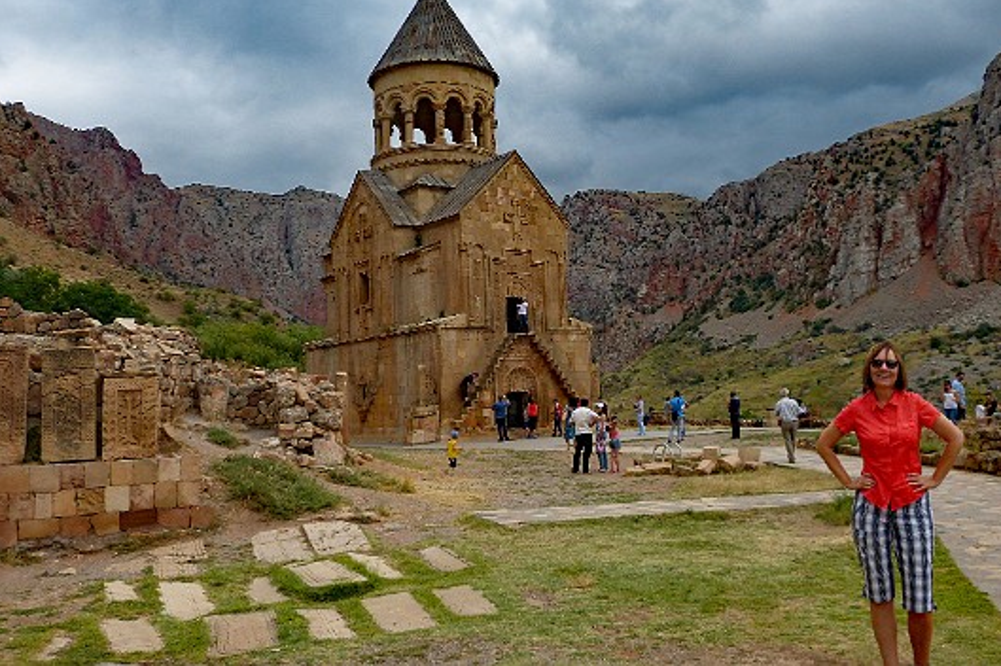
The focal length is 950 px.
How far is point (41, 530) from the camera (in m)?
8.641
